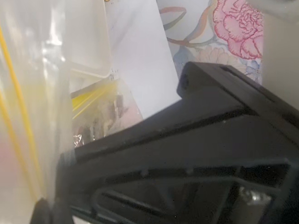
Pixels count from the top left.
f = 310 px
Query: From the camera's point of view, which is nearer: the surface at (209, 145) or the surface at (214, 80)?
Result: surface at (209, 145)
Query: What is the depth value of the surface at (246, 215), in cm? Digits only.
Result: 12.5
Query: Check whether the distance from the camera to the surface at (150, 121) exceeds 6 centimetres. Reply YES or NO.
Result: YES
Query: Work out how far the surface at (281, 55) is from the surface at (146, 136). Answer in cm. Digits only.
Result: 5.9
